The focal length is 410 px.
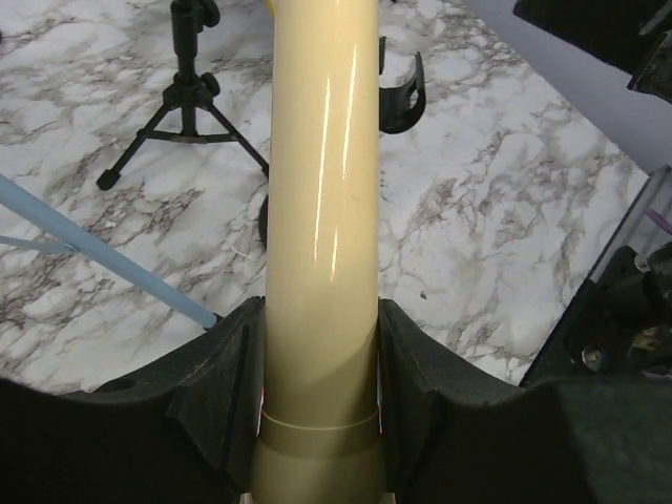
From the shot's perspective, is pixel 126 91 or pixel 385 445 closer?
pixel 385 445

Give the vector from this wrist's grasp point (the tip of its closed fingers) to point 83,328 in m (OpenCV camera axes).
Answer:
(-0.209, 0.041, 0.193)

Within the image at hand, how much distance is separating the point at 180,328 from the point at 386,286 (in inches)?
8.21

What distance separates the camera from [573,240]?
0.544 meters

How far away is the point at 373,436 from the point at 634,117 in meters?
0.738

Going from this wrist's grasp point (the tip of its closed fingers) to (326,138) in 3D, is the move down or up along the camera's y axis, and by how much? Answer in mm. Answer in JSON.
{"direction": "up", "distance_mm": 51}

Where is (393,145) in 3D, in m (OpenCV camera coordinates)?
(0.067, -0.140, 0.514)

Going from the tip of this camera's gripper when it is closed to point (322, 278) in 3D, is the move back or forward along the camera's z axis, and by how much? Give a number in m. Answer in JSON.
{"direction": "back", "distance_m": 0.040}

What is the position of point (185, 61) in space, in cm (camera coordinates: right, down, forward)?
(-12.5, -15.8, 33.0)

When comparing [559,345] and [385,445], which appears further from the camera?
[559,345]

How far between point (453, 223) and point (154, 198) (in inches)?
13.07

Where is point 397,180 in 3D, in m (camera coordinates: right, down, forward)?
(0.070, -0.093, 0.496)

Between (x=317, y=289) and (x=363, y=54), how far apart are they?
0.068 metres

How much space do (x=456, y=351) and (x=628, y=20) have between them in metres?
0.332

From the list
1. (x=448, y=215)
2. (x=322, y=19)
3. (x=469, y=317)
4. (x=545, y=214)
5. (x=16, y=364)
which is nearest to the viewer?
(x=322, y=19)

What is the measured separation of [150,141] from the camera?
1.387ft

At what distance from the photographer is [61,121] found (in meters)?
0.404

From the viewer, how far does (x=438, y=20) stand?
63.5cm

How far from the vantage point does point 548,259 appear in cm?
51.8

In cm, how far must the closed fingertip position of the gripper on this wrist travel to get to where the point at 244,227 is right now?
28.7

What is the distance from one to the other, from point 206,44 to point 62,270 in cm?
31.0

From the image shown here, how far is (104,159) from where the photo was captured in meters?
0.402

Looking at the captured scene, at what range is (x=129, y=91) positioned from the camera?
17.22 inches

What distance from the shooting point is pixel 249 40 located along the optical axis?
51.1cm

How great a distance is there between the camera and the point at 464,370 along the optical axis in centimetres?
8.3

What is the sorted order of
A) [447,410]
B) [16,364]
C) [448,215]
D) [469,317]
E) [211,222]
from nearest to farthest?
[447,410]
[16,364]
[211,222]
[469,317]
[448,215]
